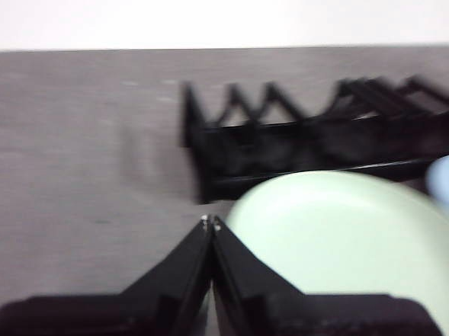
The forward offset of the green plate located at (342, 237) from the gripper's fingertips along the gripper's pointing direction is 14.7 cm.
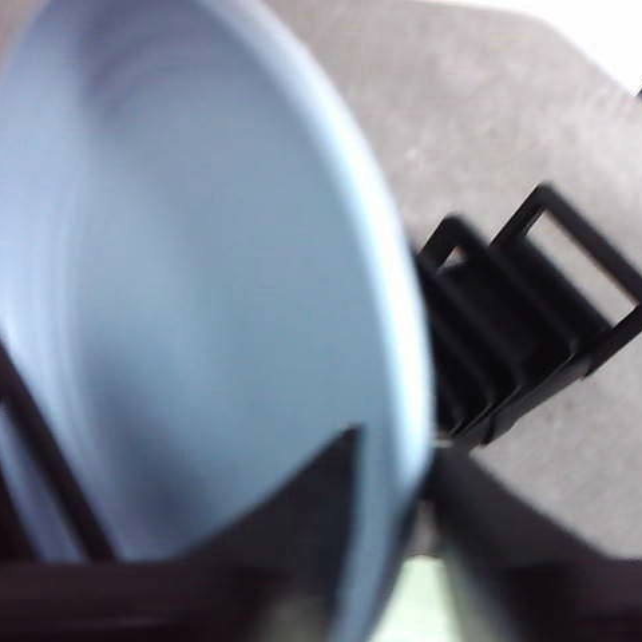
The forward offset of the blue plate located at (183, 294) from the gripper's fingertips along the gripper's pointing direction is 7.6 cm.
